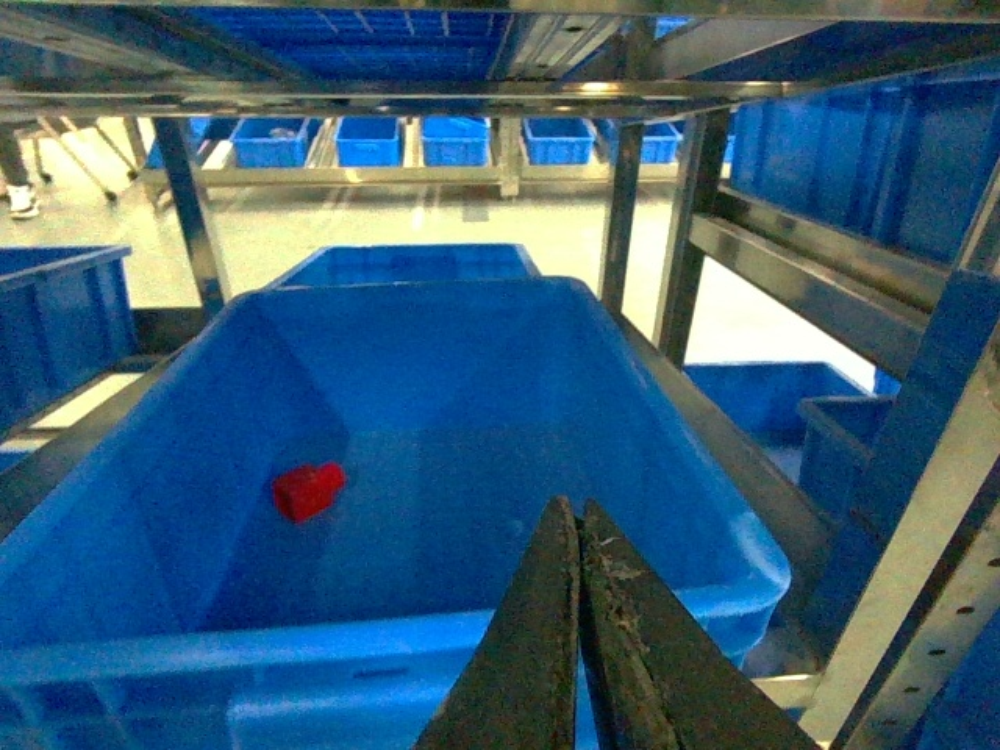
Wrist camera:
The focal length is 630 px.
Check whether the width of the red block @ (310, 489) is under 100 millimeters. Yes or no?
Yes.
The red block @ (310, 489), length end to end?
64 millimeters.
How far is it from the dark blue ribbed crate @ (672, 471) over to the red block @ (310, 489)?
321 millimeters.
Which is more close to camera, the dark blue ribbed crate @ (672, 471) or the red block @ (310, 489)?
The dark blue ribbed crate.
